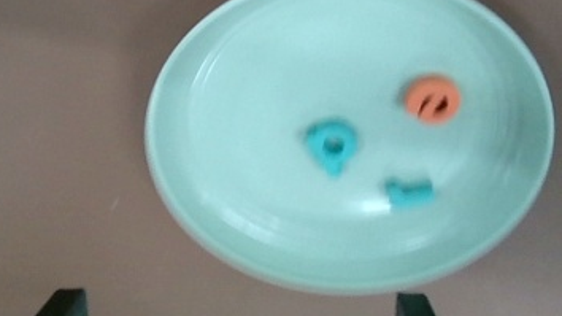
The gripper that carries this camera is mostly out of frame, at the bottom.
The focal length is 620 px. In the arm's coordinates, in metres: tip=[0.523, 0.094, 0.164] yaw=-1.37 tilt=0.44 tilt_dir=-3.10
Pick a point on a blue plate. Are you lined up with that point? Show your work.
Blue plate: pixel (311, 51)
Going straight down, the gripper lands at: (284, 44)
Error right in the image ≈ 0.014 m
Error up in the image ≈ -0.004 m
Image right, in the arm's axes = (cos(yaw), sin(yaw)) = (cos(-1.37), sin(-1.37)) = (0.199, -0.980)
Image up, in the arm's axes = (-sin(yaw), cos(yaw)) = (0.980, 0.199)
Move = error right × image right + error up × image up = 0.014 × (0.199, -0.980) + (-0.004) × (0.980, 0.199) = (-0.001, -0.015) m
Goal = tip + move = (0.523, 0.094) + (-0.001, -0.015) = (0.522, 0.079) m
Length of the move = √((-0.001)² + (-0.015)²) = 0.015 m
Lined up (within 0.02 m)? 0.015 < 0.02, so yes
